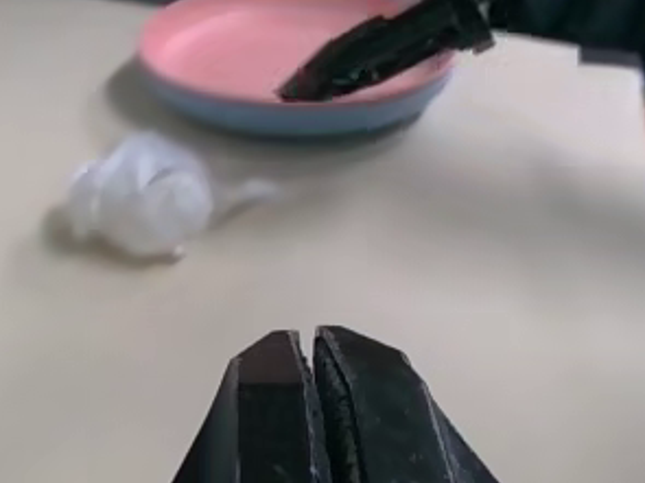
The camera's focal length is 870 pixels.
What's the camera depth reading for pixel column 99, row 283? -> 349 millimetres
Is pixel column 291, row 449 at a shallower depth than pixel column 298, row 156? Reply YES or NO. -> YES
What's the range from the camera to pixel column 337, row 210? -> 403 millimetres
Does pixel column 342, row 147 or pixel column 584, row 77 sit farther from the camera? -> pixel column 584, row 77
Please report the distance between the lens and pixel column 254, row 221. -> 393 millimetres
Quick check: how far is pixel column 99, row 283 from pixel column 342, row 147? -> 162 millimetres
